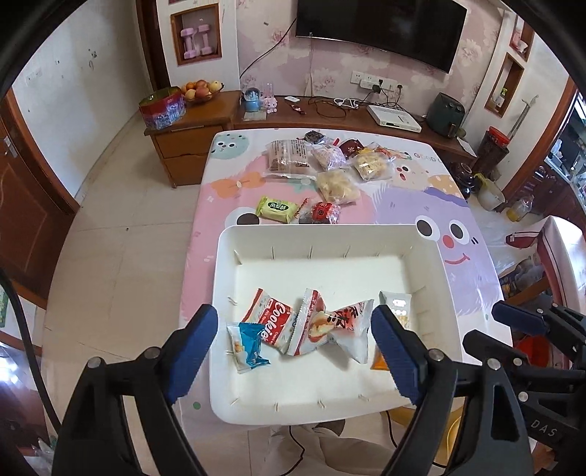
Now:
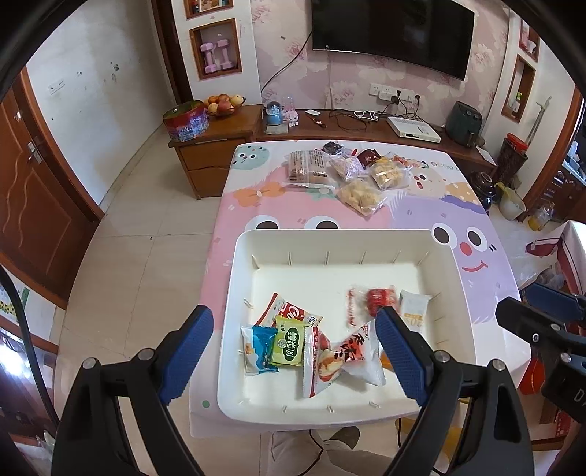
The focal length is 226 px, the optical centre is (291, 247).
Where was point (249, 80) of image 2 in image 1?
[229, 66]
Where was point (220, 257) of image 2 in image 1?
[200, 252]
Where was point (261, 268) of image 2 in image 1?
[244, 263]
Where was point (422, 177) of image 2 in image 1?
[405, 168]
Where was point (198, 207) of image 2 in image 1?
[174, 195]
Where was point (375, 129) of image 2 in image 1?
[354, 116]
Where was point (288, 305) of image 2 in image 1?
[274, 301]
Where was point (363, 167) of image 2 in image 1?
[345, 157]
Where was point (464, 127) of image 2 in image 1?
[445, 118]
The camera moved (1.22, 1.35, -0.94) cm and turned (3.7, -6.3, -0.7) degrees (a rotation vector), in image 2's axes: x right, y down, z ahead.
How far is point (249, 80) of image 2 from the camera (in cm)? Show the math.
Match in image 1: (229, 66)
Lens distortion: too large to triangulate
Depth by eye ~ 110.1 cm
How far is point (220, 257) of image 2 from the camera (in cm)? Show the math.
Match in image 1: (200, 252)
Lens distortion: small
Without the rotation = (200, 252) rotated by (-3.7, 6.3, 0.7) degrees = (227, 265)
Parallax in y = 265 - 257 = 8 px, too small to triangulate
Depth by eye ~ 39.2 cm
